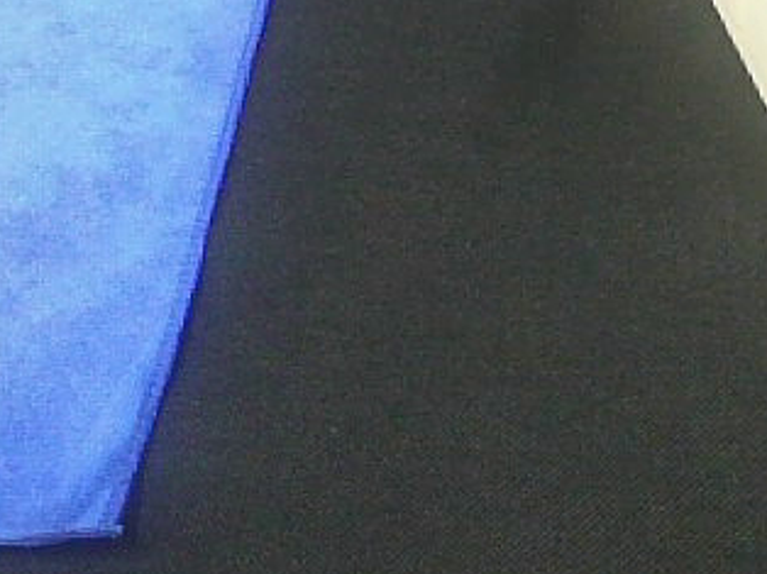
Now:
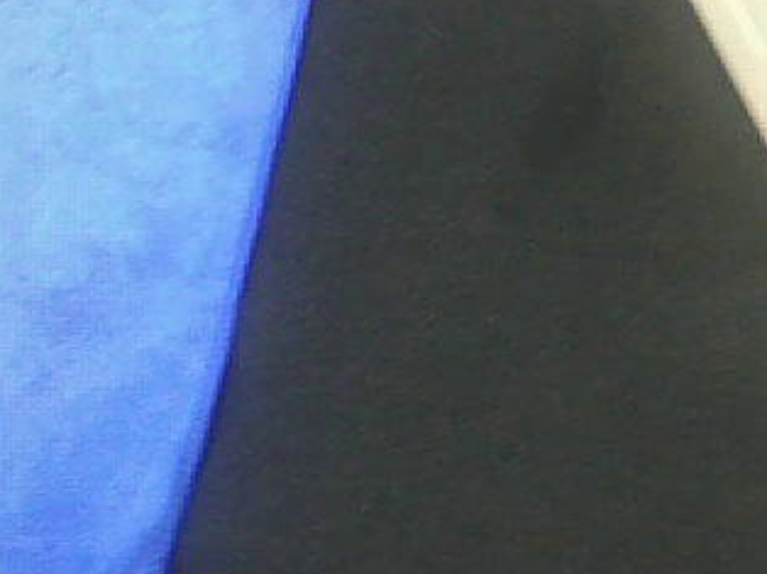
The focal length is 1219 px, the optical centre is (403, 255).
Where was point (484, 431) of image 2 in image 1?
[456, 356]
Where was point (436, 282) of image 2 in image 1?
[409, 208]
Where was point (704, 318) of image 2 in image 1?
[680, 246]
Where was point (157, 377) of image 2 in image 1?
[125, 300]
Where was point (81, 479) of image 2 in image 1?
[46, 401]
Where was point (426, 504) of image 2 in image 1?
[395, 428]
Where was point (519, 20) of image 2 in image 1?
out of view
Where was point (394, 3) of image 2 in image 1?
out of view
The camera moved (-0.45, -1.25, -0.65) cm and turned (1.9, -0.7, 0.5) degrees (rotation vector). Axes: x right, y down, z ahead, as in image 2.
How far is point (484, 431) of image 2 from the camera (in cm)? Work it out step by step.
Same point in image 1: (456, 356)
Lens distortion: small
With the camera's turn undone = (456, 356) rotated by (-1.9, 0.7, -0.5) degrees = (472, 396)
Parallax in y = 396 − 431 = -35 px
Pixels from centre = 396 − 255 = 141 px
Depth = (focal length × move down − pixels from centre × move ahead) / parallax = (1219 × (-1.25) − 141 × (-0.65)) / (-35) = (-1523.75 − (-91.65)) / (-35) = -1432.1 / (-35) = 40.9 cm
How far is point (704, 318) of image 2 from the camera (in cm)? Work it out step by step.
Same point in image 1: (680, 246)
Lens distortion: small
With the camera's turn undone = (680, 246) rotated by (-1.9, 0.7, -0.5) degrees = (696, 284)
Parallax in y = 284 − 318 = -34 px
Pixels from centre = 284 − 255 = 29 px
Depth = (focal length × move down − pixels from centre × move ahead) / parallax = (1219 × (-1.25) − 29 × (-0.65)) / (-34) = (-1523.75 − (-18.85)) / (-34) = -1504.9 / (-34) = 44.3 cm
